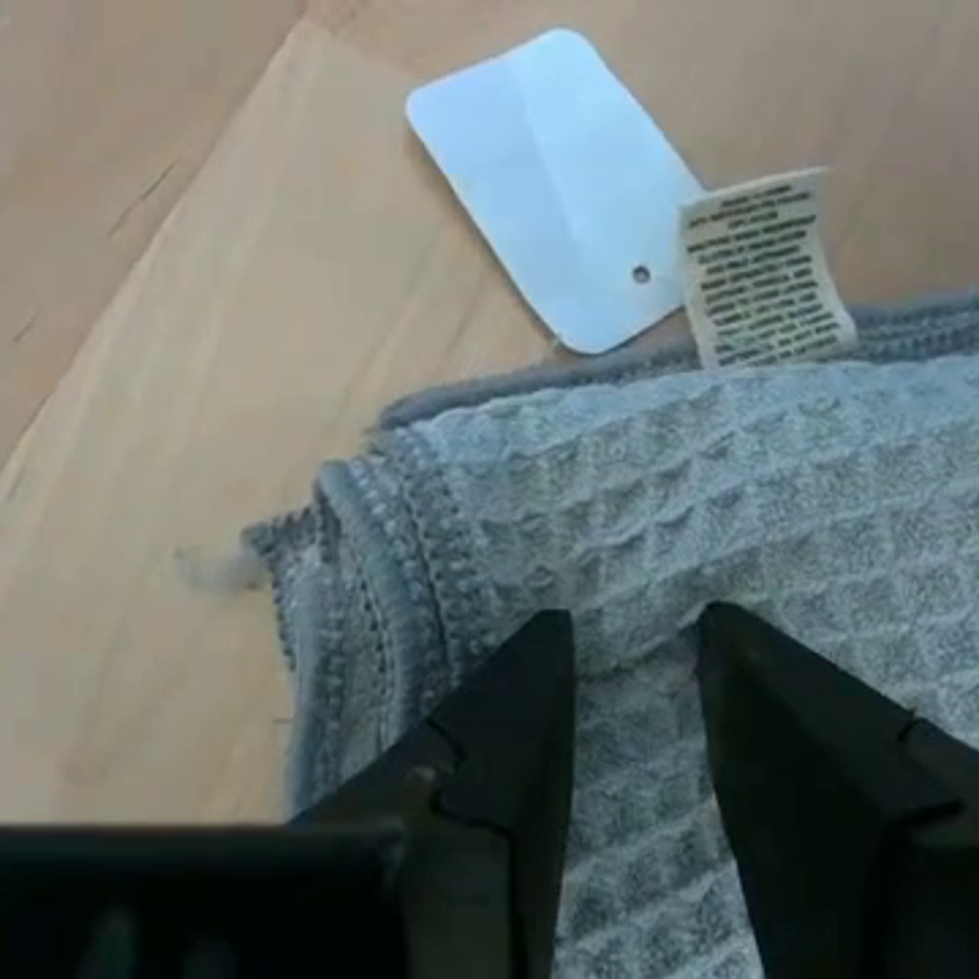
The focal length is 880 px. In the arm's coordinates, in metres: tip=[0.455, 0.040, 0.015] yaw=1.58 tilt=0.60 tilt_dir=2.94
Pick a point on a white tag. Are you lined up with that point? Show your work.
White tag: pixel (547, 180)
Spot straight below the gripper: (621, 652)
Error right in the image: about -0.006 m
Error up in the image: about 0.074 m
Image right, in the arm's axes = (cos(yaw), sin(yaw)) = (cos(1.58), sin(1.58)) = (-0.009, 1.000)
Image up, in the arm's axes = (-sin(yaw), cos(yaw)) = (-1.000, -0.009)
Move = error right * image right + error up * image up = -0.006 * (-0.009, 1.000) + 0.074 * (-1.000, -0.009) = (-0.074, -0.007) m
New position = tip + move = (0.455, 0.040) + (-0.074, -0.007) = (0.381, 0.033) m
Length of the move = sqrt((-0.074)^2 + (-0.007)^2) = 0.074 m
Lined up (within 0.02 m)? 0.074 >= 0.02, so no
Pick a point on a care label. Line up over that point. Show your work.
Care label: pixel (762, 267)
Spot straight below the gripper: (621, 652)
Error right in the image: about 0.028 m
Error up in the image: about 0.061 m
Image right, in the arm's axes = (cos(yaw), sin(yaw)) = (cos(1.58), sin(1.58)) = (-0.009, 1.000)
Image up, in the arm's axes = (-sin(yaw), cos(yaw)) = (-1.000, -0.009)
Move = error right * image right + error up * image up = 0.028 * (-0.009, 1.000) + 0.061 * (-1.000, -0.009) = (-0.061, 0.027) m
New position = tip + move = (0.455, 0.040) + (-0.061, 0.027) = (0.394, 0.067) m
Length of the move = sqrt((-0.061)^2 + 0.027^2) = 0.067 m
Lined up before the move (within 0.02 m)? 0.067 >= 0.02, so no
